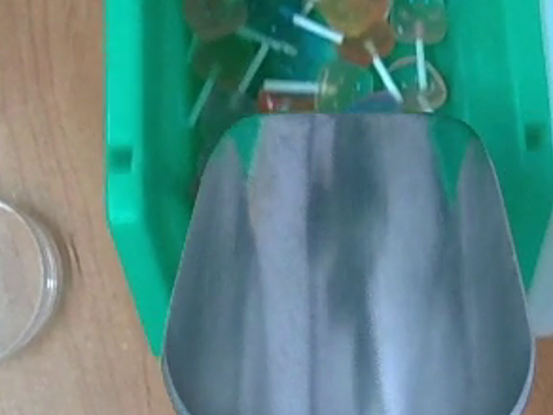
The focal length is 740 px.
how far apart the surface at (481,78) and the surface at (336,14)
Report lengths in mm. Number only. 63
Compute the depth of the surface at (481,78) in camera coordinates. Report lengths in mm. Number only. 236
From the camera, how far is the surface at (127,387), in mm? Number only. 272
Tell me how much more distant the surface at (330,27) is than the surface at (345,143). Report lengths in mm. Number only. 149
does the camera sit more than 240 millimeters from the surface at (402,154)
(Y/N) N.
